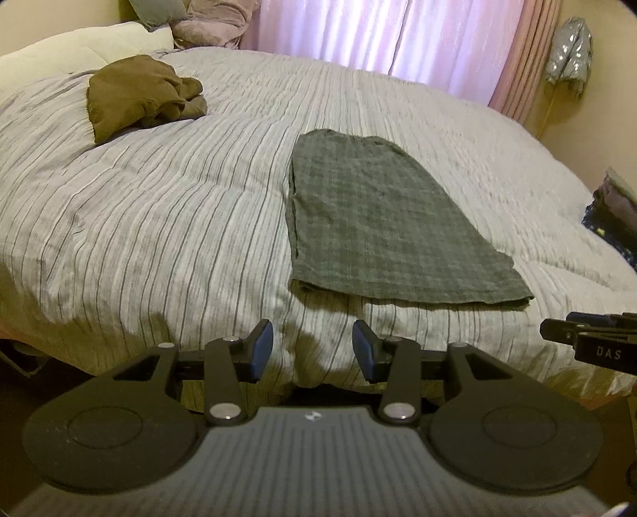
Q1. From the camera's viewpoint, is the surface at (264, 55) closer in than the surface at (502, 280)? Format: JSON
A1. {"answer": false}

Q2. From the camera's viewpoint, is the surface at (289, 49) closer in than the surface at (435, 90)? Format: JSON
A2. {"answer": false}

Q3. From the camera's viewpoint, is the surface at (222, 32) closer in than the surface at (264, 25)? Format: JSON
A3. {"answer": true}

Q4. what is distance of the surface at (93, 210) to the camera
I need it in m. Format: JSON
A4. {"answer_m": 0.28}

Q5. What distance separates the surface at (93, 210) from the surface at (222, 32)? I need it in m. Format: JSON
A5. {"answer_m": 1.59}

